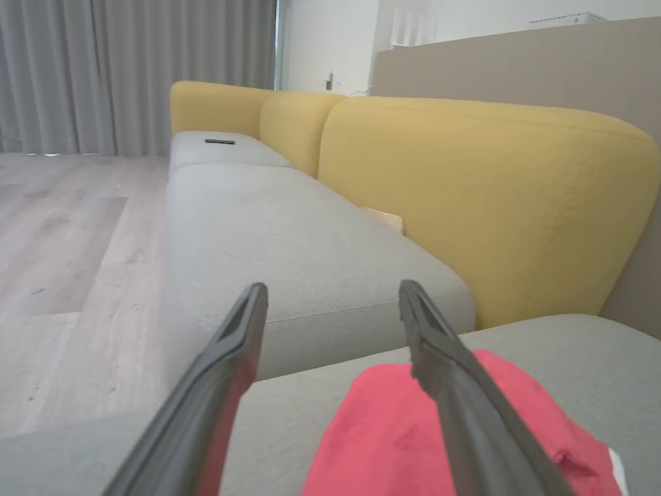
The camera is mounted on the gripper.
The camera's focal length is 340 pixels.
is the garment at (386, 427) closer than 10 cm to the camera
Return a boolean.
False
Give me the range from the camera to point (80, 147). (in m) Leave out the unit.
2.922
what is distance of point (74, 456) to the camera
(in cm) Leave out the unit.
23.9
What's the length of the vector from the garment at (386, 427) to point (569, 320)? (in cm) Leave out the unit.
46.0
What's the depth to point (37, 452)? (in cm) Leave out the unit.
24.0
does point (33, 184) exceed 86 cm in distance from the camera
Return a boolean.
True
